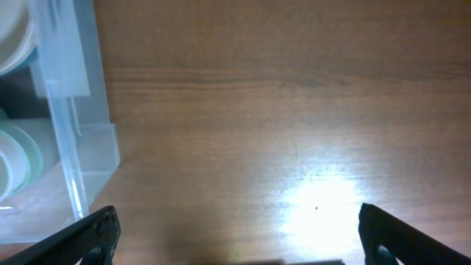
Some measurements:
tool-frame planar gripper move to the container at (53,93) (cm; use signs: + is right and up)	(-15.4, 1.8)
approach-axis distance from the fingertips to the container at (53,93) (cm)	12.3
